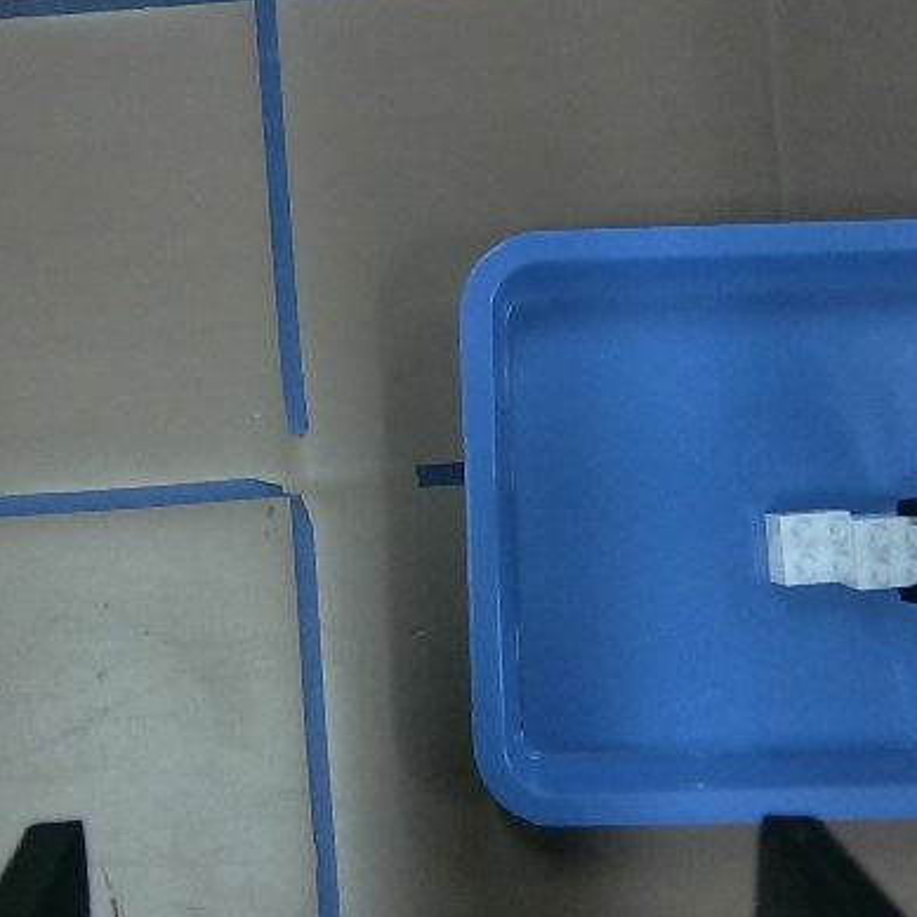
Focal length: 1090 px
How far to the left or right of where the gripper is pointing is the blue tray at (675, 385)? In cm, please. right: 14
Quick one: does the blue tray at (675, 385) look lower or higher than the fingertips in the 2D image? higher
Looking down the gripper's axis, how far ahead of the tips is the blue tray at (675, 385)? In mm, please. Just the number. 366
